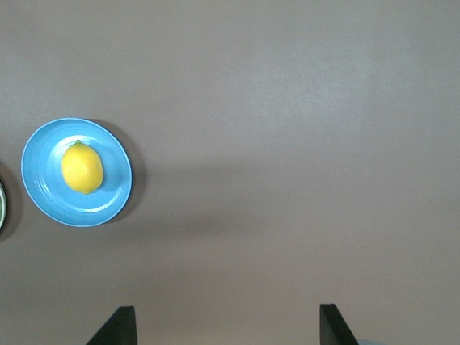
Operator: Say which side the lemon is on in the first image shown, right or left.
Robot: left
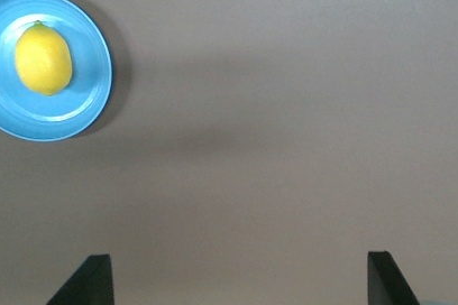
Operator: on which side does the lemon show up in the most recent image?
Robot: left
